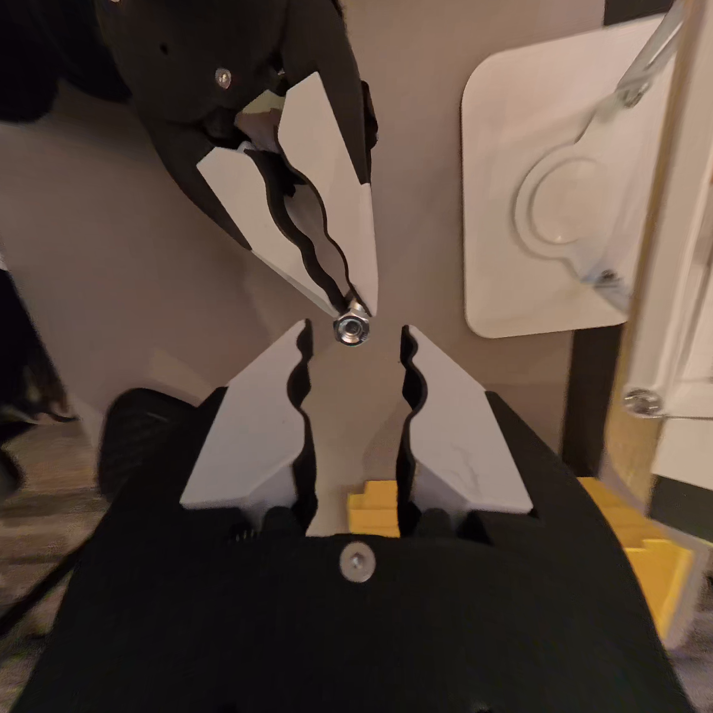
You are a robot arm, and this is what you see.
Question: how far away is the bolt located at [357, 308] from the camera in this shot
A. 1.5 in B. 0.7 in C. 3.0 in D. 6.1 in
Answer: D.

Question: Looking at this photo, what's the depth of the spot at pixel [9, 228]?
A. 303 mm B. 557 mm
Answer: A.

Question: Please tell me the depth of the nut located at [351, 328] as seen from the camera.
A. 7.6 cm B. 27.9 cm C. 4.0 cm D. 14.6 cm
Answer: D.

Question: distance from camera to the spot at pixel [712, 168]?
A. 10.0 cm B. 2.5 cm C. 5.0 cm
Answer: A.

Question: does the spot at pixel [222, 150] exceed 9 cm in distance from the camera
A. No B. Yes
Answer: B.

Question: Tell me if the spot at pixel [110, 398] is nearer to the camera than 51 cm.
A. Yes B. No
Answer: A.

